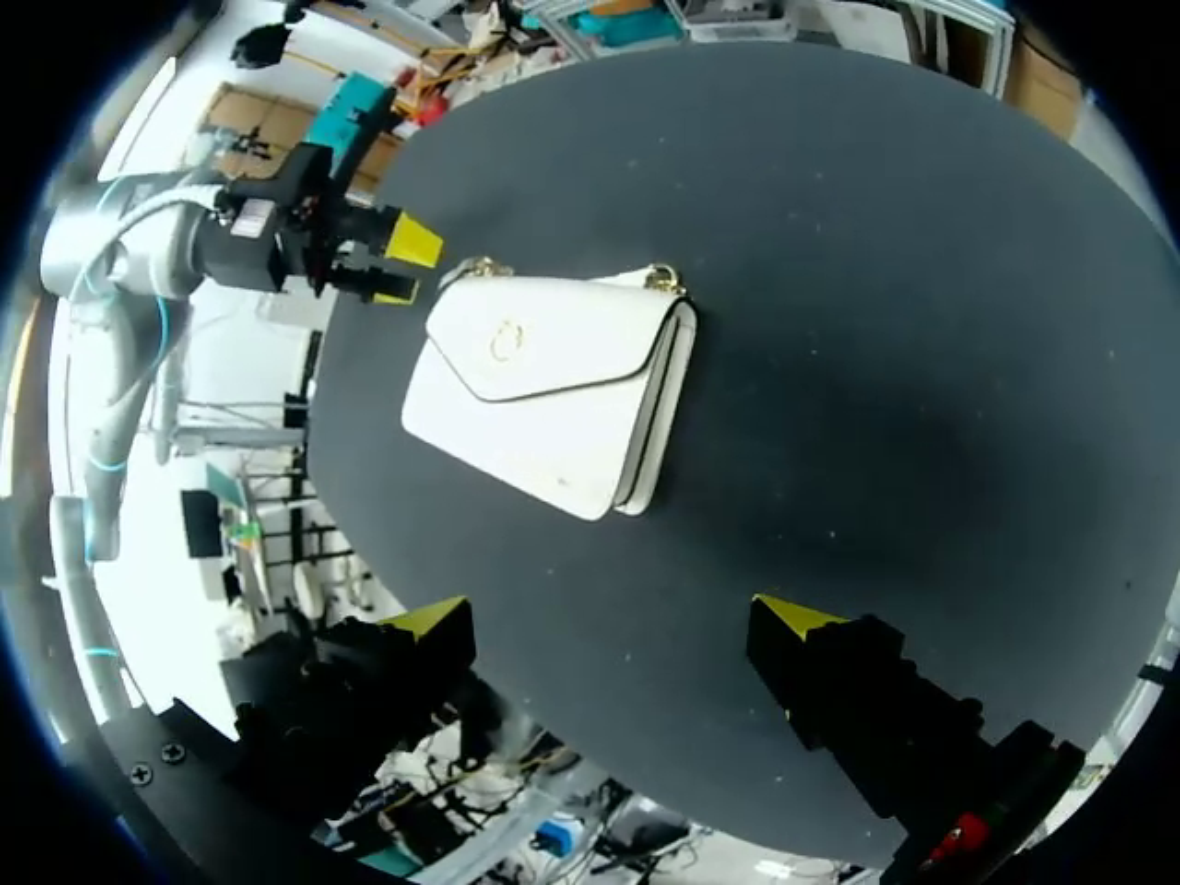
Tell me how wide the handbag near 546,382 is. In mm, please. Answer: ~131 millimetres.
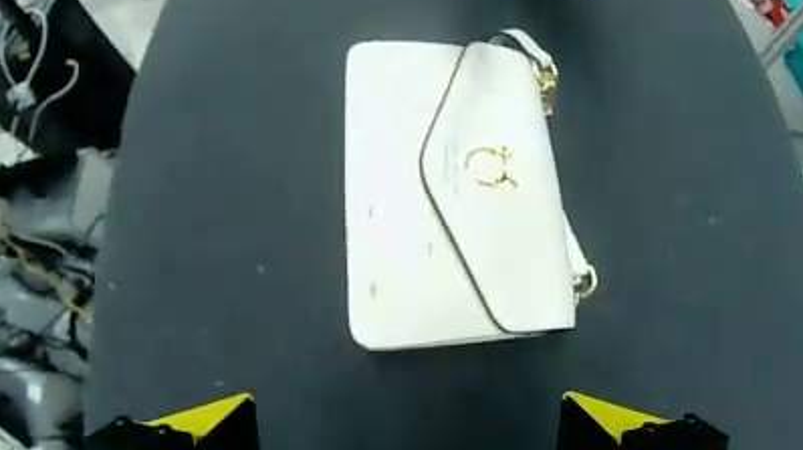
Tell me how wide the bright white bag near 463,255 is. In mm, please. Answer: ~130 millimetres.
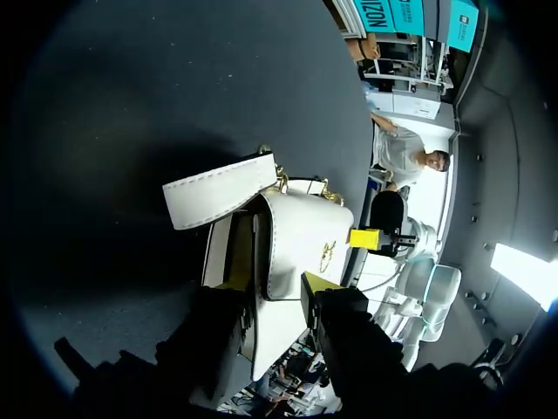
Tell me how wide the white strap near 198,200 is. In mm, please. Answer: ~17 millimetres.
